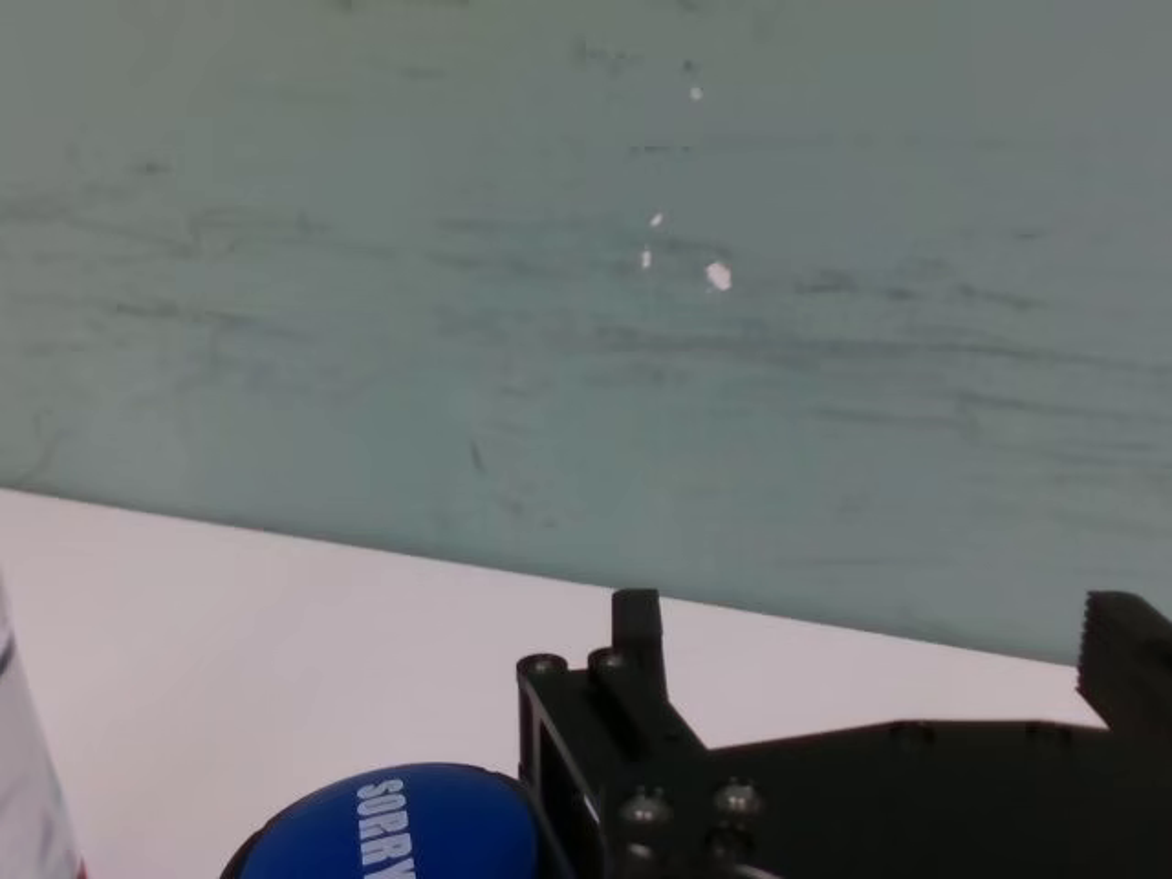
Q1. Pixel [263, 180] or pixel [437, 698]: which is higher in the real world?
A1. Pixel [263, 180].

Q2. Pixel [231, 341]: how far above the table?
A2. Roughly 8.8 cm.

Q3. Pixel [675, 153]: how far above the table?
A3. Roughly 16.3 cm.

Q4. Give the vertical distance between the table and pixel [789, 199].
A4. Roughly 14.8 cm.

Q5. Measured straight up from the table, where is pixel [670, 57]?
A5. Roughly 19.2 cm.

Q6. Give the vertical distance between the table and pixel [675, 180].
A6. Roughly 15.4 cm.

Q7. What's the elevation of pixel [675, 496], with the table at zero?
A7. Roughly 4.1 cm.

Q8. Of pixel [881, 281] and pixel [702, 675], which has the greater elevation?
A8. Pixel [881, 281].

